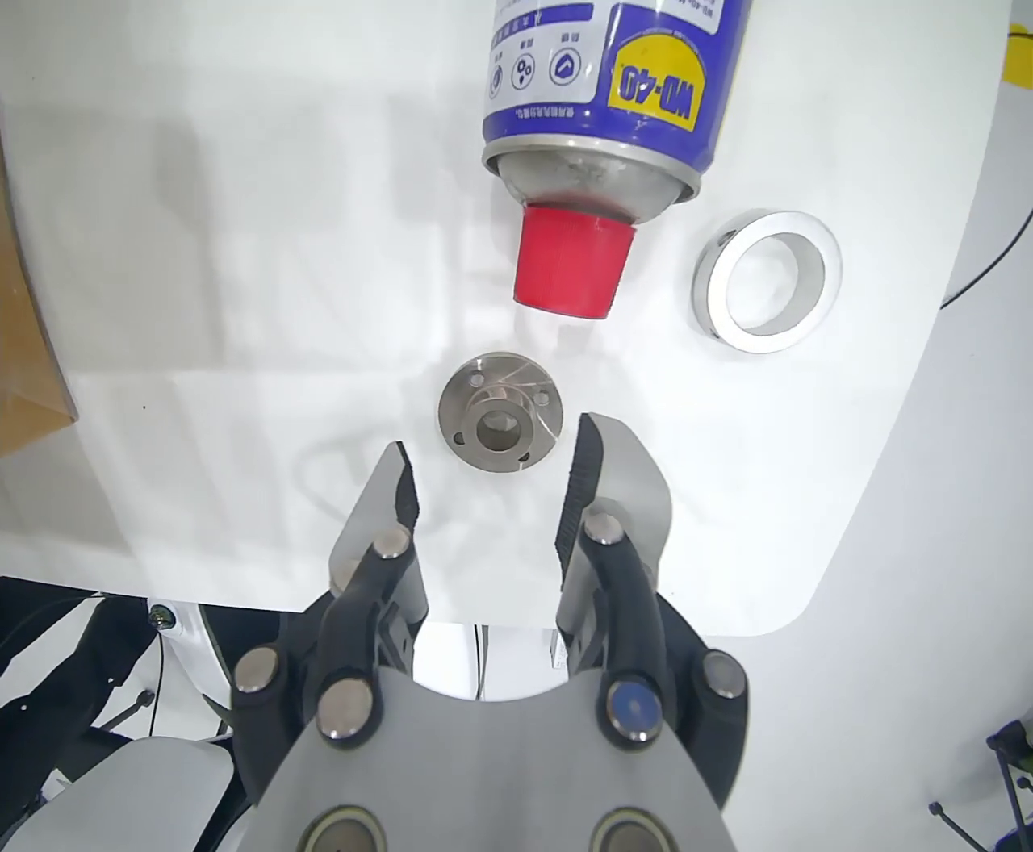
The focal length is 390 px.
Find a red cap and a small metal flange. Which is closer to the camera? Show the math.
Red cap: pixel (573, 258), depth ≈ 11.2 cm
Small metal flange: pixel (500, 413), depth ≈ 17.7 cm
Comparison: 11.2 < 17.7
Answer: red cap
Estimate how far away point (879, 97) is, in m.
0.124
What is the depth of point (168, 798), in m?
0.337
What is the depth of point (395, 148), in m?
0.144
